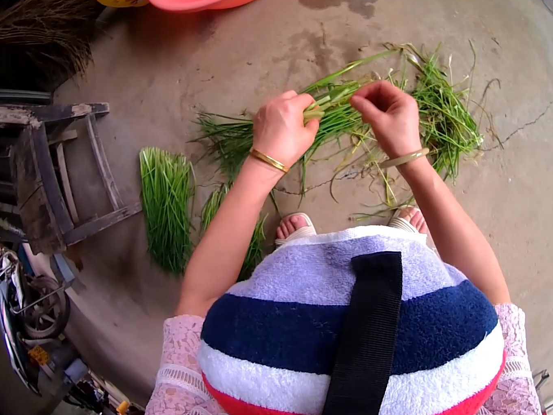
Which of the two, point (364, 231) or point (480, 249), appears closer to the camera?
point (364, 231)

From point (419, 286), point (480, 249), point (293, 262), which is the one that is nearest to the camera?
point (419, 286)

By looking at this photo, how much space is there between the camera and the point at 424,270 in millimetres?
132

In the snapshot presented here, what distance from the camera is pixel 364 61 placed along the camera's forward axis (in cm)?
38.0

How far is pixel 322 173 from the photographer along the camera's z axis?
18.91 inches

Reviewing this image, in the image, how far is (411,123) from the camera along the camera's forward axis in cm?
24.6

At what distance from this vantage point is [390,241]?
142mm

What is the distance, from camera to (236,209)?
0.297 metres

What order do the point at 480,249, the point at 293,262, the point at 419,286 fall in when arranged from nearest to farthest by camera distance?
the point at 419,286 → the point at 293,262 → the point at 480,249

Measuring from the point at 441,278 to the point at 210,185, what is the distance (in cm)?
50.8

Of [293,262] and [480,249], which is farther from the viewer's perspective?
[480,249]

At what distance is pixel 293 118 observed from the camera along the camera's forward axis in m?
0.277

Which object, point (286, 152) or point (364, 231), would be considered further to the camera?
point (286, 152)

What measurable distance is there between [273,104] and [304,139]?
0.058 metres

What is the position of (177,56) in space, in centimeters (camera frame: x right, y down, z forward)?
(-24.2, -34.7, 47.9)

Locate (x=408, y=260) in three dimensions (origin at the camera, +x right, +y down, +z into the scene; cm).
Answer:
(7.9, 3.3, 13.5)

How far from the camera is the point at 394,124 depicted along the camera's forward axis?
249 millimetres

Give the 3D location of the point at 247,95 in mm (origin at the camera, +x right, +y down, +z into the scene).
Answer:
(-61, -220, 461)

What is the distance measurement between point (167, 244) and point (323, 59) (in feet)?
1.916

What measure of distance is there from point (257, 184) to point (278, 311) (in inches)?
6.61

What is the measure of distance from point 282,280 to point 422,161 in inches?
8.20

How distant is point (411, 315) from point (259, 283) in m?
0.103

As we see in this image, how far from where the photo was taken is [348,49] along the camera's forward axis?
0.381 metres
